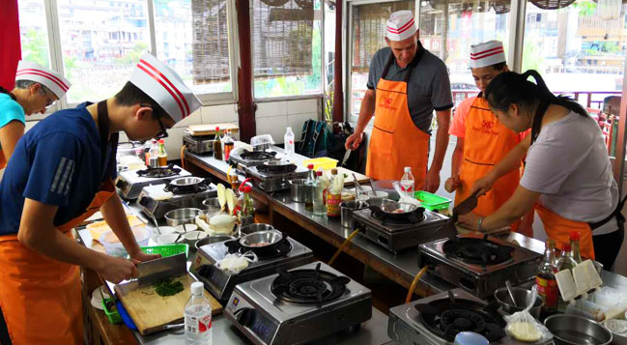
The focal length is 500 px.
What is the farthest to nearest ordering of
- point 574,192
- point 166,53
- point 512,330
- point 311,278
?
1. point 166,53
2. point 574,192
3. point 311,278
4. point 512,330

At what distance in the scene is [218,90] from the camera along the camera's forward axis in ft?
18.0

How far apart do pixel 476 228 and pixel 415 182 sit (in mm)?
1214

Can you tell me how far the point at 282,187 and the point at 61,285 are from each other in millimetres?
1559

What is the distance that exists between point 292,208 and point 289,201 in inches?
5.7

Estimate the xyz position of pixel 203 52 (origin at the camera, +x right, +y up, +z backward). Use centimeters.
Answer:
(-119, 129, -531)

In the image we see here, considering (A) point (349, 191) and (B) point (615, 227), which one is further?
(A) point (349, 191)

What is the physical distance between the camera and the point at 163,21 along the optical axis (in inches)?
200

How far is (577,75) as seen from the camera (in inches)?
153

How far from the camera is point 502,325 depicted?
55.9 inches

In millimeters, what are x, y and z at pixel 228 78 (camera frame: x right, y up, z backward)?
(-953, 1050, -5520)

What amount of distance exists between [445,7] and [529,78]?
123 cm

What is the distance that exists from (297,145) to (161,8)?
216cm

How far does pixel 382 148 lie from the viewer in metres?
3.50

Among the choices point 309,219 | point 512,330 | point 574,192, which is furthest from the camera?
point 309,219

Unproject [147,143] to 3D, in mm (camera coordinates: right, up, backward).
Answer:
(-1590, 278, -4716)

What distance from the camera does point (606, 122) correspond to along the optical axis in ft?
12.1

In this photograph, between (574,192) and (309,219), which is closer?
(574,192)

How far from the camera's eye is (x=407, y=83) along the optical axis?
3.32 m

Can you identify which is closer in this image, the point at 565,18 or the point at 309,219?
the point at 309,219

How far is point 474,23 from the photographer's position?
454 cm

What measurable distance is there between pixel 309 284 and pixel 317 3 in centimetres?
488

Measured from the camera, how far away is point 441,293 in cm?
162
